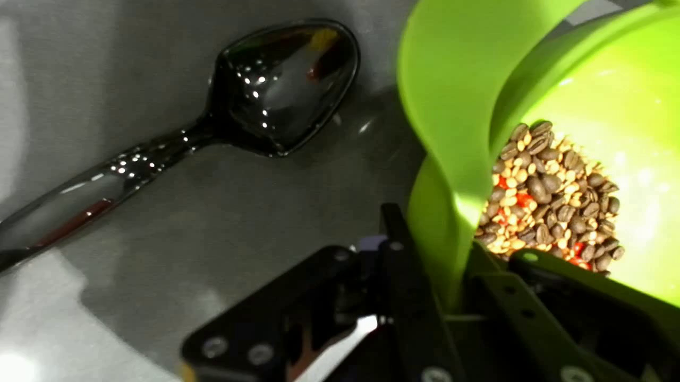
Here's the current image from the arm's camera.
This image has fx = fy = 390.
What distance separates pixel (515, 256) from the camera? 0.123 m
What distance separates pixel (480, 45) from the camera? 0.111 m
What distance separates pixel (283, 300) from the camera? 0.099 m
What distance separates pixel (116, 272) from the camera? 0.196 m
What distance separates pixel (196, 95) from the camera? 0.197 m
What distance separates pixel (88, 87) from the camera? 0.188 m
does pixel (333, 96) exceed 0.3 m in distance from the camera No
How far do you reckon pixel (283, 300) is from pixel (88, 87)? 0.159 m
